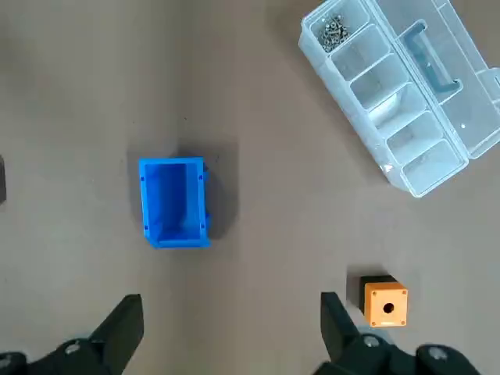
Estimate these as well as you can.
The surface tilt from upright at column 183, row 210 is 90°.
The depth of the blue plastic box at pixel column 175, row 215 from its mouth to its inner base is 3.0 inches.
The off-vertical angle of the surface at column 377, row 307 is 86°.
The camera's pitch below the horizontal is 82°.
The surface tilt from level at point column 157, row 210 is 83°.
